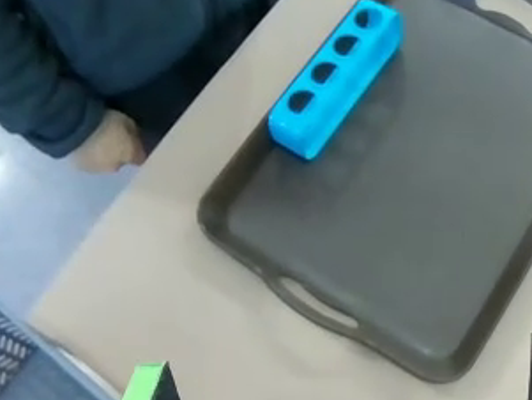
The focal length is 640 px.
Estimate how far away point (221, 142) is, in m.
0.651
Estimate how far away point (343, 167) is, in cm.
62.0
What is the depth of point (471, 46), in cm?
65.8
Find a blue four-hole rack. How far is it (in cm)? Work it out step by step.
Position in the image: (334, 76)
Opposite edges: (283, 148), (390, 5)
Span in pixels = sqrt((390 - 283)^2 + (148 - 5)^2) = 179 px
True span: about 18.0 cm
Distance = focal length * true span / span in pixels = 640 * 18.0 / 179 = 64.4 cm
